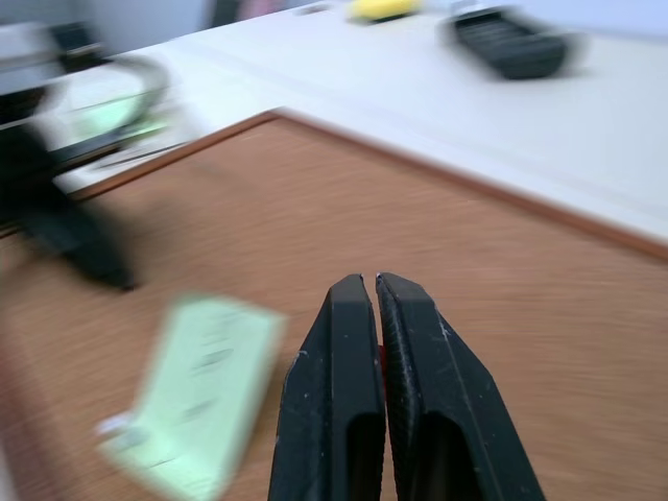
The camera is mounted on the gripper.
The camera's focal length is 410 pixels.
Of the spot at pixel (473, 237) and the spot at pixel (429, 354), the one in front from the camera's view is the spot at pixel (429, 354).
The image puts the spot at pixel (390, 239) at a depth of 24.4 centimeters.
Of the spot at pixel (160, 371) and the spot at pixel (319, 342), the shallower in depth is the spot at pixel (319, 342).
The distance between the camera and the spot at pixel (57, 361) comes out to 19.1 centimeters.
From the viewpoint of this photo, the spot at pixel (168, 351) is 17.7 centimeters away.
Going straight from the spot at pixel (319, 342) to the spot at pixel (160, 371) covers 12.9 centimeters.
